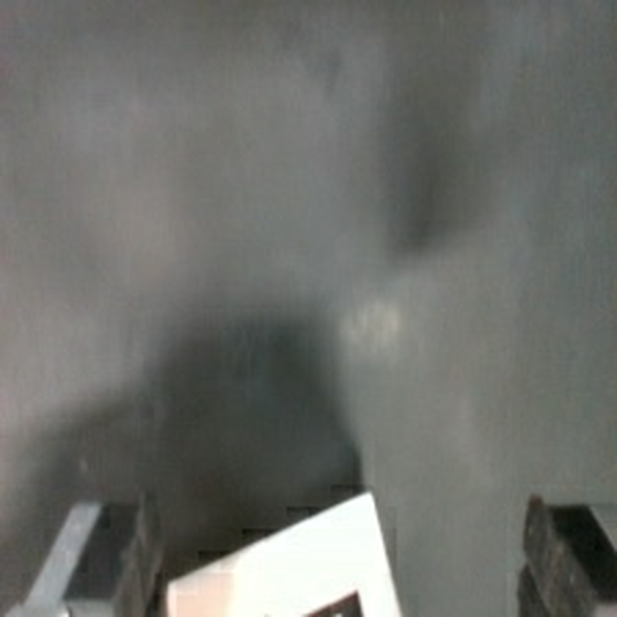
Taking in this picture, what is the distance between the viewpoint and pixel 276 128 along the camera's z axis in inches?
3.51

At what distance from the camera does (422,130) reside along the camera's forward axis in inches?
3.73

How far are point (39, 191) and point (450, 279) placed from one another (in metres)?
0.09

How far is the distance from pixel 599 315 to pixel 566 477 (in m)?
0.03

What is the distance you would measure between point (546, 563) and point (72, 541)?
3.24 inches

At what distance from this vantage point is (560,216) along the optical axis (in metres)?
0.11

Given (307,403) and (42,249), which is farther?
(307,403)

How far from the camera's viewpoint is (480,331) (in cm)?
11.3

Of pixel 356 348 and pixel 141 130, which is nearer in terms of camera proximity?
pixel 141 130

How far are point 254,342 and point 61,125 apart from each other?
4.6cm

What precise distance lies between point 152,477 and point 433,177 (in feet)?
0.26

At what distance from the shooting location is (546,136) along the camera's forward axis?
10.1cm

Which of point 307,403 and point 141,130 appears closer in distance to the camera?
point 141,130

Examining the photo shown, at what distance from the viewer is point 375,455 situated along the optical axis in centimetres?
11.9

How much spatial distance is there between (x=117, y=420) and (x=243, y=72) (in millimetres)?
54

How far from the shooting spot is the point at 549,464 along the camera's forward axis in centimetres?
13.1

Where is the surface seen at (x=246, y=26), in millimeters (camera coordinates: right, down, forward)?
(-13, -30, 83)

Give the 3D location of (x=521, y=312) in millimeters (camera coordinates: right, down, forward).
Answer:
(54, 1, 114)

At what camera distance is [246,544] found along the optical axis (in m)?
0.12

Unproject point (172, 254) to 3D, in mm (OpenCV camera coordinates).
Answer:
(-30, -6, 93)

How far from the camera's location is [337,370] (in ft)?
0.36
